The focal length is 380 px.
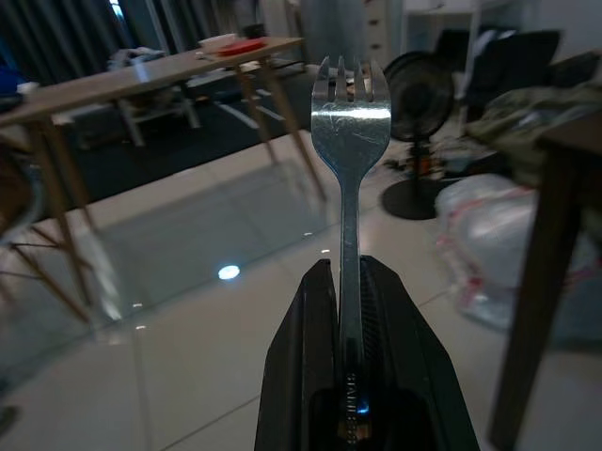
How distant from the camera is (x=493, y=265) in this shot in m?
0.954

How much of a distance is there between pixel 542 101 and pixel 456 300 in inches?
25.85

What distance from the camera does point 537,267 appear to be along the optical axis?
49.4 centimetres

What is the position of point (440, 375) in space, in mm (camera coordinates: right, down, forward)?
(26, 28, 71)

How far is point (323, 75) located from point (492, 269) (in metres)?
0.964

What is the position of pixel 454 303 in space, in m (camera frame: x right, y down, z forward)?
(0.445, 0.230, 1.098)

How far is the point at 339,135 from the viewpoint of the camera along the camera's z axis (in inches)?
4.84

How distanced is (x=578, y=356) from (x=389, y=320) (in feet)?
3.561

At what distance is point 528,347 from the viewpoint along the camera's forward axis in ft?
1.879

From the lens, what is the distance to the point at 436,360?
74 millimetres

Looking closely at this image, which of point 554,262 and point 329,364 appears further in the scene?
point 554,262

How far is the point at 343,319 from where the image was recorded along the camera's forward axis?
0.082 m

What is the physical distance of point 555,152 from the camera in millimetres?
412

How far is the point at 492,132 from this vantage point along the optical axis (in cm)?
114.2

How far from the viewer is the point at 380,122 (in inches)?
4.74

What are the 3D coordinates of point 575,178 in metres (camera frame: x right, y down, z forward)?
(0.289, -0.049, 0.400)

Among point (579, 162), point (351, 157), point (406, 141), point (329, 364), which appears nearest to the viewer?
point (329, 364)

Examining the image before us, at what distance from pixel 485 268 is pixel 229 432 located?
750 millimetres

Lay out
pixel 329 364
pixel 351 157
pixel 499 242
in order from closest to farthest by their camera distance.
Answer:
1. pixel 329 364
2. pixel 351 157
3. pixel 499 242

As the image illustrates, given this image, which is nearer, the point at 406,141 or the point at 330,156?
the point at 330,156

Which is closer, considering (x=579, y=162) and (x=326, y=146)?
(x=326, y=146)

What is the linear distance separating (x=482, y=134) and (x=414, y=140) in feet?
0.843

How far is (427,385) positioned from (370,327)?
1.6 centimetres
